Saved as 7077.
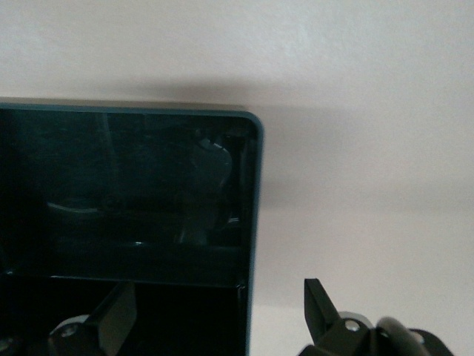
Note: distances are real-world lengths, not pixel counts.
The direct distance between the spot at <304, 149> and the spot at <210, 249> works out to 15 centimeters.
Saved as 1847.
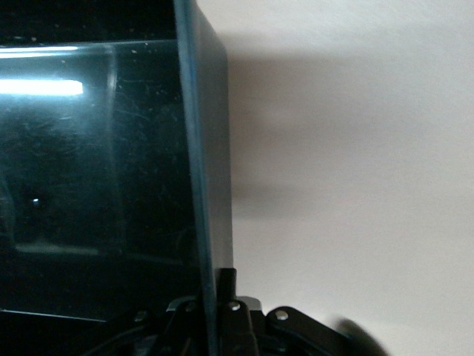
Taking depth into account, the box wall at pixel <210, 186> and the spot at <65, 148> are 15 centimeters apart.
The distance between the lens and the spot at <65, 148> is 20 centimeters.
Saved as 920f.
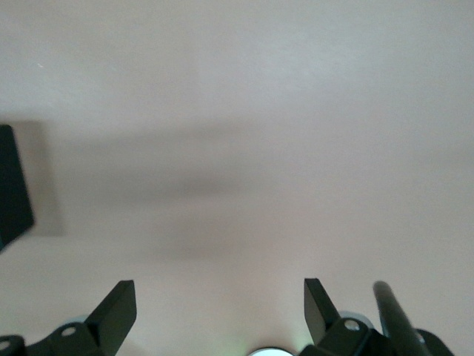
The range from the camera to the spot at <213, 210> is 59 centimeters.
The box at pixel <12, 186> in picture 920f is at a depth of 55 centimeters.
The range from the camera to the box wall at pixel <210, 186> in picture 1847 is 11 centimeters.
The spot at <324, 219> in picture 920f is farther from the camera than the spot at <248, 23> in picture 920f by 10 centimeters.
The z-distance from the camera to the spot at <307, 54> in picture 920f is 50 centimeters.
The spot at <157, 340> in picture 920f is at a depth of 69 centimeters.
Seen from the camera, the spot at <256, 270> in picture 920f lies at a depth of 63 centimeters.
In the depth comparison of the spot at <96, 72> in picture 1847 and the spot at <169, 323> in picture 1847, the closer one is the spot at <169, 323> in picture 1847.
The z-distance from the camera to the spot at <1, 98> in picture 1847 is 20 centimeters.
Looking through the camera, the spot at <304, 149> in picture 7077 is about 29 centimeters away.
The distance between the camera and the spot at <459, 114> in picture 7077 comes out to 27 centimeters.
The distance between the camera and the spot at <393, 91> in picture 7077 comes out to 26 centimeters.
